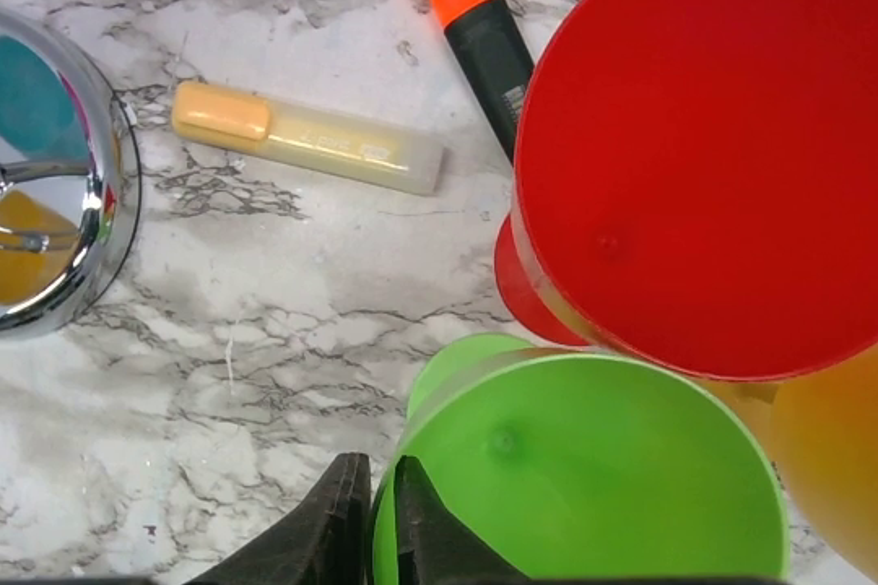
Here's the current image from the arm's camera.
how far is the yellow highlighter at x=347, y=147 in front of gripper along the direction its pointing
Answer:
17.0 cm
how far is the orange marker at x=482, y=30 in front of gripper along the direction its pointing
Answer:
19.3 cm
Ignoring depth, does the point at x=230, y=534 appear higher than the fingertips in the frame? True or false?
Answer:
false
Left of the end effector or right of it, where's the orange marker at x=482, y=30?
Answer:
right
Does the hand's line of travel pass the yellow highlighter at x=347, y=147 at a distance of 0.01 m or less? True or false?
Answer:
false
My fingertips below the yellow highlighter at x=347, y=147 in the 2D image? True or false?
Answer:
true
